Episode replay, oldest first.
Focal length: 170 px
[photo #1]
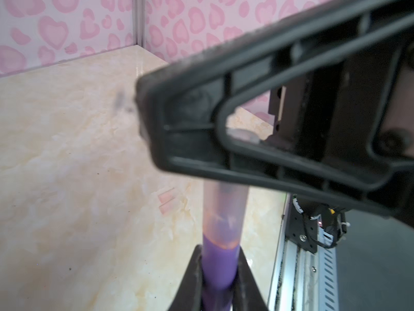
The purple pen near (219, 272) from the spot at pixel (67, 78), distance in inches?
24 in
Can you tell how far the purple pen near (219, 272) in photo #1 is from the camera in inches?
3 in
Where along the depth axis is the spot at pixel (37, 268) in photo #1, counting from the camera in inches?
10 in
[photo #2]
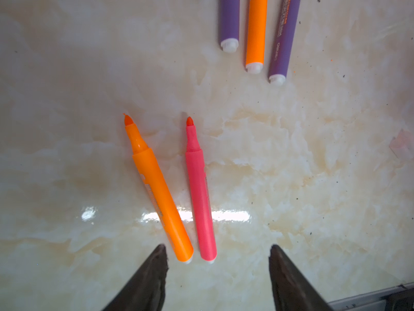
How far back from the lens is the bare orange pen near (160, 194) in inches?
5 in
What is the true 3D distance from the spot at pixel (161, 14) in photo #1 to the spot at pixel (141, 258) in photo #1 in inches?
29 in
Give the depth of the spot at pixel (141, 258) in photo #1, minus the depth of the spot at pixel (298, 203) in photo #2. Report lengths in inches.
3 in
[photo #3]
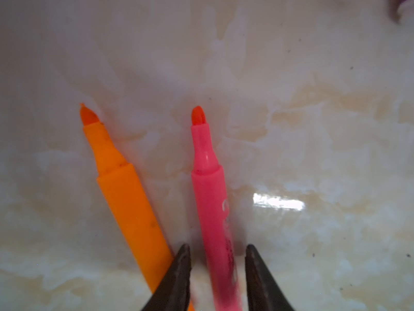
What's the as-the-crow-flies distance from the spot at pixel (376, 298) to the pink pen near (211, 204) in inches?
5 in
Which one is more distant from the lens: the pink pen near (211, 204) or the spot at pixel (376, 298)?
the spot at pixel (376, 298)
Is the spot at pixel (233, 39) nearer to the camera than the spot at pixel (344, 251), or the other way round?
the spot at pixel (233, 39)
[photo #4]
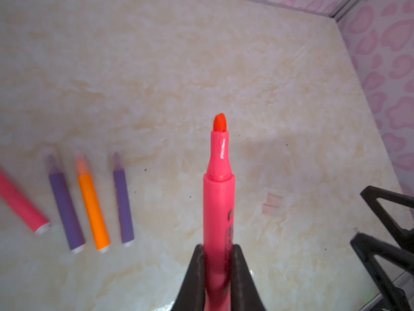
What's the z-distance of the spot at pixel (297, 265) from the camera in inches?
12 in
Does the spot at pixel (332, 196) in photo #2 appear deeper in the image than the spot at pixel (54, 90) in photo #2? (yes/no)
yes
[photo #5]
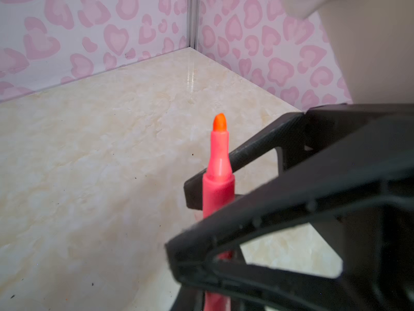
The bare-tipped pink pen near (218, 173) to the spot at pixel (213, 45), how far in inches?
29 in
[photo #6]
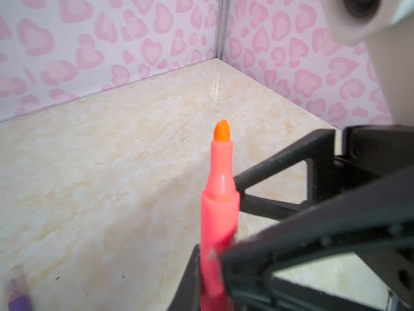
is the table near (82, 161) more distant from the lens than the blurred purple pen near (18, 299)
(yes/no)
yes
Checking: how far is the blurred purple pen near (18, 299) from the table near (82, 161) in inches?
8 in
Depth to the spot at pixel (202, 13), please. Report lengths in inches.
24 in
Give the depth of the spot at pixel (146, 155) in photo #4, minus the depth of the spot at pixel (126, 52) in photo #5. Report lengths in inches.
-11 in
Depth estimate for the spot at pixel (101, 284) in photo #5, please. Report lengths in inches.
9 in
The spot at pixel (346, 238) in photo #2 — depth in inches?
9 in
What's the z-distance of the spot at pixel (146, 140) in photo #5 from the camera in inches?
15 in
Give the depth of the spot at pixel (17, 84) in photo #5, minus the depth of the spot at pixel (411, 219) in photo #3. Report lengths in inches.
13 in
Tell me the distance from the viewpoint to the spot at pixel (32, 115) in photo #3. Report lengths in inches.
3 in
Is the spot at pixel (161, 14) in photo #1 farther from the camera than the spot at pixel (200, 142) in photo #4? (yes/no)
yes
